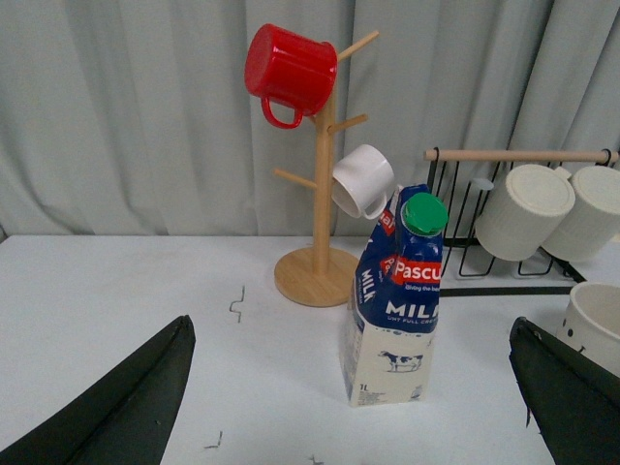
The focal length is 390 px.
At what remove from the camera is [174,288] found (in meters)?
0.52

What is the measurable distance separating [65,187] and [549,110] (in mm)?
678

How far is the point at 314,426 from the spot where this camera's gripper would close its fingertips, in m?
0.29

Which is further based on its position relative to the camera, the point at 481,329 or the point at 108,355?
the point at 481,329

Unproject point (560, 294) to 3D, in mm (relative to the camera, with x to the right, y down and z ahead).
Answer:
(339, 77, 519)

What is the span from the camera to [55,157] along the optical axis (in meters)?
0.53

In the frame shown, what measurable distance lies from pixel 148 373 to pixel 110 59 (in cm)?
49.9

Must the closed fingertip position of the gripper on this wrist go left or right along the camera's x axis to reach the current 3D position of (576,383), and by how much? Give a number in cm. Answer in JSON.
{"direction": "right", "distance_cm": 4.5}

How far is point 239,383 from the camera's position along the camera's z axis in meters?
0.39

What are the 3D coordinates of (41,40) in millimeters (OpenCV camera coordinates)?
(-306, -226, 436)

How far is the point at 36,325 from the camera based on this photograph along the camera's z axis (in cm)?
45.5

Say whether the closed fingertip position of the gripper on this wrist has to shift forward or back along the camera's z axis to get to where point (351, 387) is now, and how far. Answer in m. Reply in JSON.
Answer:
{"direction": "forward", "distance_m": 0.261}

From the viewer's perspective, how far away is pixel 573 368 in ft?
0.26

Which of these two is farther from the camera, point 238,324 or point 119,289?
point 119,289

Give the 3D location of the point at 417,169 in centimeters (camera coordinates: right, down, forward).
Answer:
(15.4, -10.0, 55.7)

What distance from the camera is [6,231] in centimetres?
61.7

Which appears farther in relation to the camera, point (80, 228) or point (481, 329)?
point (80, 228)

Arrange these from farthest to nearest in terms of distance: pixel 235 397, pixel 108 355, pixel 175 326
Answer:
pixel 108 355 → pixel 235 397 → pixel 175 326

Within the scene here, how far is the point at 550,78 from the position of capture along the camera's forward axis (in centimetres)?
47.3

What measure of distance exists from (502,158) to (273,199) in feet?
1.02

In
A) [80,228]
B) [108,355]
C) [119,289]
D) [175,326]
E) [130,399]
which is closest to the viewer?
[130,399]

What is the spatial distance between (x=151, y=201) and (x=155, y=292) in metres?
0.15

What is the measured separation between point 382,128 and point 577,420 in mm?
473

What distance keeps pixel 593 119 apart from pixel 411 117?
242mm

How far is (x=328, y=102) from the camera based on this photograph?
1.334 ft

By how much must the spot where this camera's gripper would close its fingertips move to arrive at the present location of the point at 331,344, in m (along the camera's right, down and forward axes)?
(0.015, 0.098, 0.335)

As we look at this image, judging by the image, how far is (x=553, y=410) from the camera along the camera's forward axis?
8.4cm
